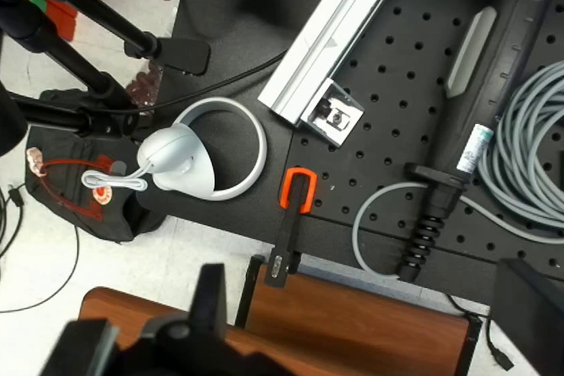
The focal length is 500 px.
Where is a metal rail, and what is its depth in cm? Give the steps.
Position in the image: (326, 41)
Opposite edges: (304, 26), (346, 54)
Apparent size = √((346 - 304)² + (54 - 26)²) = 50 px
True size ≈ 4.6 cm
Depth = focal length × true size / apparent size = 500 × 4.6 / 50 = 46.0 cm
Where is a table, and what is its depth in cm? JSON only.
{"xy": [123, 308], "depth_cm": 47.1}
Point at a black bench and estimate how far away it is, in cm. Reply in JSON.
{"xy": [400, 67], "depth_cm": 45.9}
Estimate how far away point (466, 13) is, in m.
0.45
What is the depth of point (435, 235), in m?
0.44
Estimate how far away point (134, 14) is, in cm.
126.0
